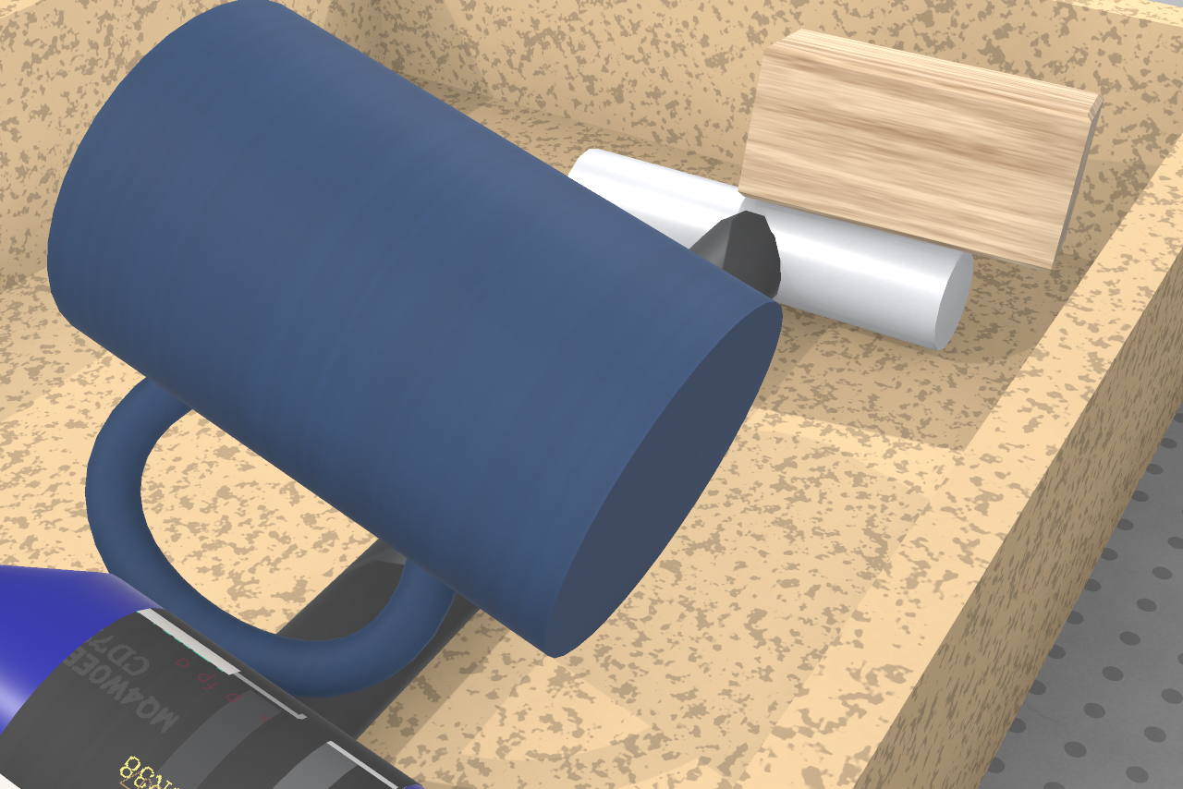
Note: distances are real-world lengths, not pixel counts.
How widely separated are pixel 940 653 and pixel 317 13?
35.8 centimetres

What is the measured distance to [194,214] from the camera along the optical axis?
0.881 ft

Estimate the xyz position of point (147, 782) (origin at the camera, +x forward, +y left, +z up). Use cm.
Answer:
(23.3, 6.2, -5.5)

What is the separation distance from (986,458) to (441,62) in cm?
32.9

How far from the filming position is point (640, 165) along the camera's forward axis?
456 millimetres

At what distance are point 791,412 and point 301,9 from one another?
0.725 feet

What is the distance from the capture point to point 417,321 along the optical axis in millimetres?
258

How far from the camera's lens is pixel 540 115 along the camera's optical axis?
541 mm

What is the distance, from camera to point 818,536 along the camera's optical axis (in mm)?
368

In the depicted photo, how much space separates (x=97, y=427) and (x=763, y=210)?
0.178 m

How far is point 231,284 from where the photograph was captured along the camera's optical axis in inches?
10.51

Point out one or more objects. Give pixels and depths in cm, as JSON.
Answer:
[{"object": "block", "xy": [919, 146], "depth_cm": 41.3}]

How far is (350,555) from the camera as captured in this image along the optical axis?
1.186 ft

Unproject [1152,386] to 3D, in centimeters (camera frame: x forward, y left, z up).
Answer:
(35.7, -12.1, 0.2)

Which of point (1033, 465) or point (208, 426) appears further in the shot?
point (208, 426)

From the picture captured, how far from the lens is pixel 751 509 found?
0.376 m

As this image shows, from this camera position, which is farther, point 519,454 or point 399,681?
point 399,681

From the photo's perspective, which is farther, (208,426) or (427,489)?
(208,426)
